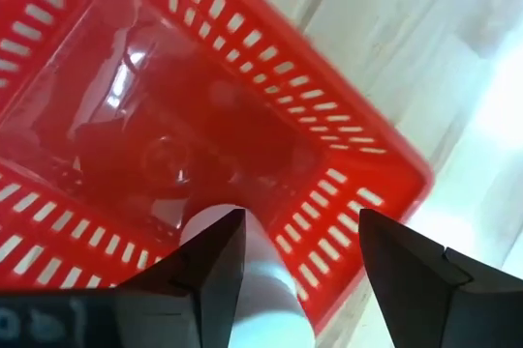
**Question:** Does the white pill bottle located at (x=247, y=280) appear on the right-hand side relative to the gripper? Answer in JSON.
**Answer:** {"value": false}

